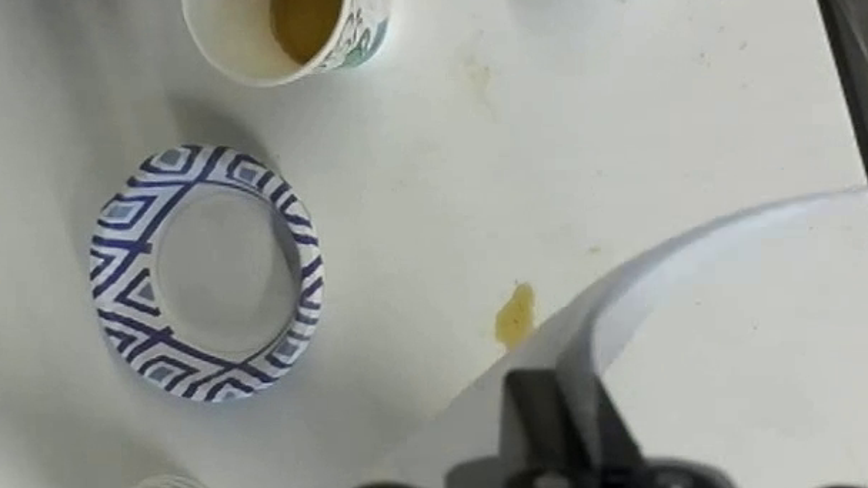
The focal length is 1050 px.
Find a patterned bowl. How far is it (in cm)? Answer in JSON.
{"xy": [207, 264], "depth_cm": 64.0}
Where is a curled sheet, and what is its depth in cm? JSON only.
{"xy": [574, 360], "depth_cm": 16.5}
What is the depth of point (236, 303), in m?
0.639
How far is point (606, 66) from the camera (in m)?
0.550
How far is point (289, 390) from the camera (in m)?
0.646
